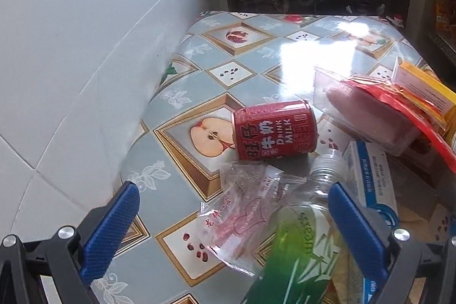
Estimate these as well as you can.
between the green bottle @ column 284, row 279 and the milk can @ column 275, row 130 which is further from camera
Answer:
The milk can sits farther back.
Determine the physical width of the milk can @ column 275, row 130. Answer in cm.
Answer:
6.1 cm or so.
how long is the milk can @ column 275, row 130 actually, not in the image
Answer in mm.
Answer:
Estimated 90 mm.
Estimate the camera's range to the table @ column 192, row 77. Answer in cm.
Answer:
Approximately 40.1 cm.
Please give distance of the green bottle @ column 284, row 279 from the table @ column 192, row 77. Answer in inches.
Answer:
The distance is about 13.4 in.
